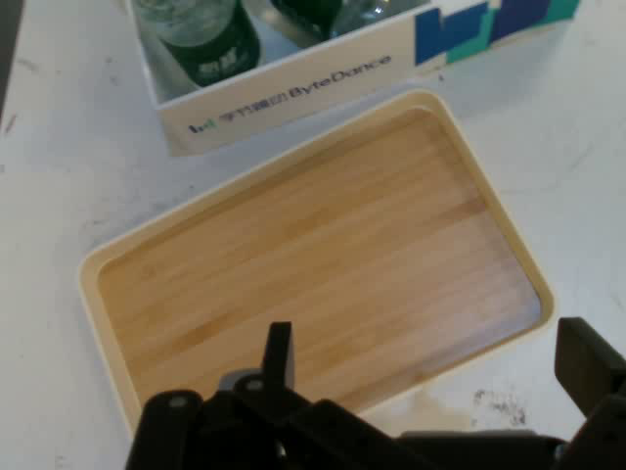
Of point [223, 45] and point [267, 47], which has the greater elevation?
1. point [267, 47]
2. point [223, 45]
2
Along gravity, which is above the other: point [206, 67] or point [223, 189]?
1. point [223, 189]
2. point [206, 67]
2
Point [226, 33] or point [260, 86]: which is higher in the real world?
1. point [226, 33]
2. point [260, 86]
1
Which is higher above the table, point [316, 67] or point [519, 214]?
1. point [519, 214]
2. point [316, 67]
2
